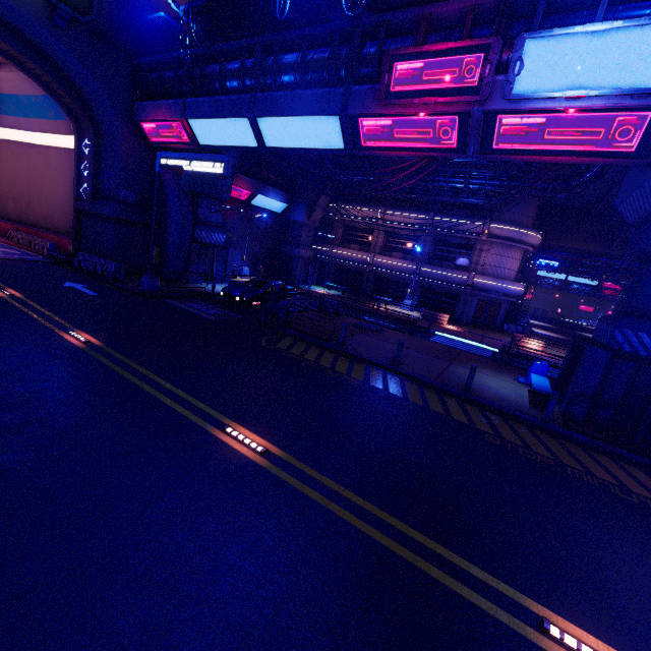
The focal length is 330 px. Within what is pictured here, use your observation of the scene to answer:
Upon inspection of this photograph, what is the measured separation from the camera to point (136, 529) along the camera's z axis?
460cm

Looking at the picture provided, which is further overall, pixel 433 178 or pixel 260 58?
pixel 433 178

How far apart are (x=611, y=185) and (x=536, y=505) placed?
2737 cm

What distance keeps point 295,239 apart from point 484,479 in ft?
101

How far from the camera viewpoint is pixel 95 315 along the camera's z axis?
1295 centimetres

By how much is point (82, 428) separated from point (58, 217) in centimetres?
2678

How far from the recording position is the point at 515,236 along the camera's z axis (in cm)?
2769

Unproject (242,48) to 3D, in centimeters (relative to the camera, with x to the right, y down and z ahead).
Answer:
(-380, -1271, 1492)

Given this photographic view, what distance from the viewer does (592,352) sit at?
11133 millimetres

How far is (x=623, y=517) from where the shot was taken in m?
7.10

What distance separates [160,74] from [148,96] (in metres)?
1.89

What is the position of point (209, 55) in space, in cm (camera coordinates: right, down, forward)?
(-586, -1359, 1638)

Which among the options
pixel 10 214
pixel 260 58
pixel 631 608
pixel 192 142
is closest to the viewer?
pixel 631 608

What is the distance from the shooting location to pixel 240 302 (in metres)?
18.8

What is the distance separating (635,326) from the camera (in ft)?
36.1

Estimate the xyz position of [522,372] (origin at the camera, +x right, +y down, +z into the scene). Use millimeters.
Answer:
(10270, 2468, 16984)

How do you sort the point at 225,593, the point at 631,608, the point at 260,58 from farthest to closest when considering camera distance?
the point at 260,58 > the point at 631,608 > the point at 225,593

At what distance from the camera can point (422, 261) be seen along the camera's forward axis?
31656 millimetres

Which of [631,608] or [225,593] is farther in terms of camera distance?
[631,608]

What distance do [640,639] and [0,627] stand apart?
7.85 metres

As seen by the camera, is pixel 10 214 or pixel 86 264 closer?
pixel 86 264

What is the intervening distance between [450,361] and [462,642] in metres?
13.2

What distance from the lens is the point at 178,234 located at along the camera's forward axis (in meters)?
21.5
